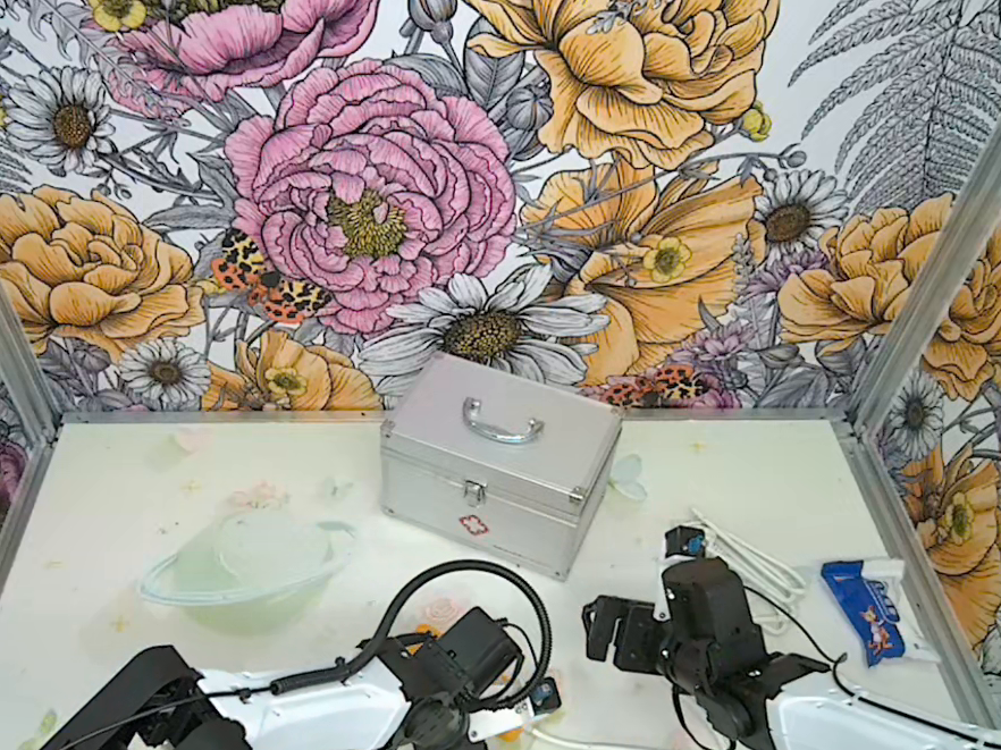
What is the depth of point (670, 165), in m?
0.986
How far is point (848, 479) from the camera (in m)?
1.174
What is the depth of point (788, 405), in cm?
128.5
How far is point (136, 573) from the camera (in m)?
1.067
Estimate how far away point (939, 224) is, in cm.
104.7
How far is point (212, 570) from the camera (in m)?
1.082
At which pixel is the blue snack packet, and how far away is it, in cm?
(871, 607), 100.0 cm
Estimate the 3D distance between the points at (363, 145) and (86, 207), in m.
0.341
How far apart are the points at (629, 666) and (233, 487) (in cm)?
58.5
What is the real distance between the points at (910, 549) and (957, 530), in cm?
7.9
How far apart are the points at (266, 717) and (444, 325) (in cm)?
73.5
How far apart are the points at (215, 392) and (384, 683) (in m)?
0.735
